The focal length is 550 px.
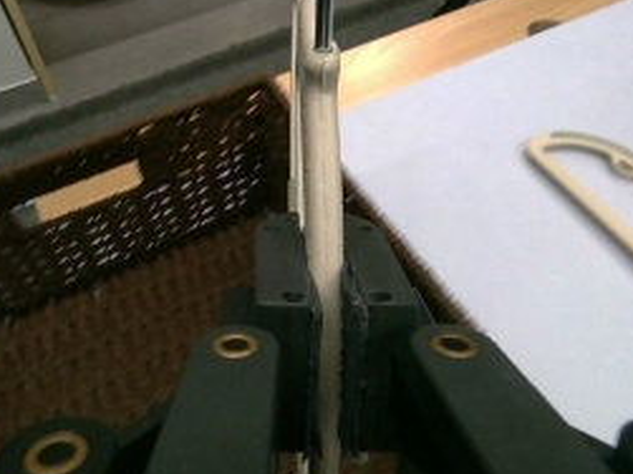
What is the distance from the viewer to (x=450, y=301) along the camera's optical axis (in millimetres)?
242

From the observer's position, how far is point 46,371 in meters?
0.331

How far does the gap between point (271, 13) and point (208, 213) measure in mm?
1413

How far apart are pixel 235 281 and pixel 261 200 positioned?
68mm

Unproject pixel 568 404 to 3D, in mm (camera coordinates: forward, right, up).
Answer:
(344, 148, -100)

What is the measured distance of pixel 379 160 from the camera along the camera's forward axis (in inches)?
18.05

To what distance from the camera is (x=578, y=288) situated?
15.45 inches

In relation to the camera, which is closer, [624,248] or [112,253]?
[112,253]

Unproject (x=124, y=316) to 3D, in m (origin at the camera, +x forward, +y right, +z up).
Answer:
(0.356, -0.129, -0.053)

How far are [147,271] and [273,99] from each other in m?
0.151

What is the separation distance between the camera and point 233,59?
4.942ft

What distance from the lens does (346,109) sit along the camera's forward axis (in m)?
0.495

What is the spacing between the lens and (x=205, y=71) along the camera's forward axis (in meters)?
1.469

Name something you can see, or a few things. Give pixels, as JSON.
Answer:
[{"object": "held hanger", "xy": [319, 162]}]

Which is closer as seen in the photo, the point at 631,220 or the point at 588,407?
the point at 588,407

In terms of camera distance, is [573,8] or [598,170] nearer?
[598,170]

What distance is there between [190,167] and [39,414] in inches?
7.04

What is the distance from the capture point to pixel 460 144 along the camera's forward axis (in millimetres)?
471
